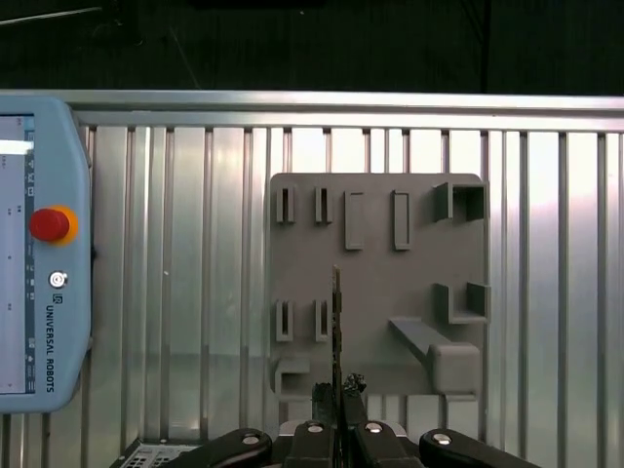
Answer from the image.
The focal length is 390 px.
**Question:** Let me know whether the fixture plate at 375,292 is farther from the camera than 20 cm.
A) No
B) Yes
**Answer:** B) Yes

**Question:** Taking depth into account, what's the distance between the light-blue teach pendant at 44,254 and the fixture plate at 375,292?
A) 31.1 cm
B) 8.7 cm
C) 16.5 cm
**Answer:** A) 31.1 cm

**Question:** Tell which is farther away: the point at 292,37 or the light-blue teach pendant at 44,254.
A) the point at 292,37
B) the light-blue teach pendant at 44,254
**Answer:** A) the point at 292,37

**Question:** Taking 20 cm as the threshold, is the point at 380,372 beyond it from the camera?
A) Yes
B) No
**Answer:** A) Yes

